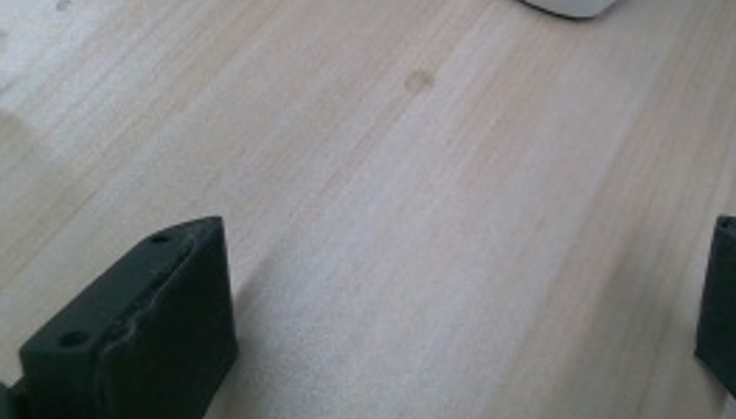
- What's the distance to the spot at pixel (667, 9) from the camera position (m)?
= 0.137
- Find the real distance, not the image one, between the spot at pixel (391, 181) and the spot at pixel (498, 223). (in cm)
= 2.2
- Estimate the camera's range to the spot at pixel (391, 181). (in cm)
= 11.8
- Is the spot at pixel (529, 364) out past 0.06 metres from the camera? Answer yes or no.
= yes
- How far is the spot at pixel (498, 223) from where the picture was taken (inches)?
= 4.4
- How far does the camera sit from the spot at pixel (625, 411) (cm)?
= 9.5
